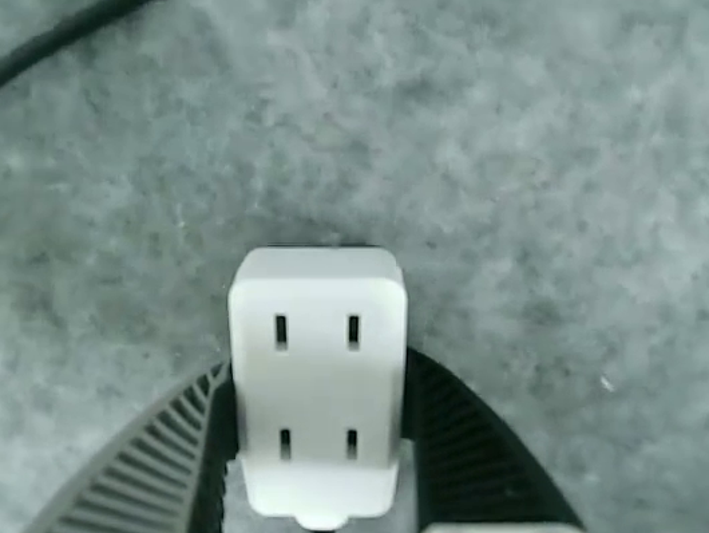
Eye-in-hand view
The white outlet socket block at pixel [320, 407] — depth? In millimetres, please. Return JSON.
=> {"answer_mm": 106}
How far away does the spot at [688, 154] sit from the point where this was shot? In millimetres, please. Return JSON.
=> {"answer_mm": 108}
Please compute the straight-line distance between the white outlet socket block at pixel [320, 407] and the spot at [353, 401]. In millimetres, please. Return JSON.
=> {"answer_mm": 6}
I'd like to know the distance between the spot at [126, 320] and the spot at [118, 110]. In millimetres, please. Return JSON.
=> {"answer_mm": 43}
Find the depth of the spot at [678, 255]. In millimetres, please. Return JSON.
=> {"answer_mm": 114}
I need to know if the spot at [118, 110] is closer than 170 millimetres to the camera. Return JSON.
=> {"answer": true}
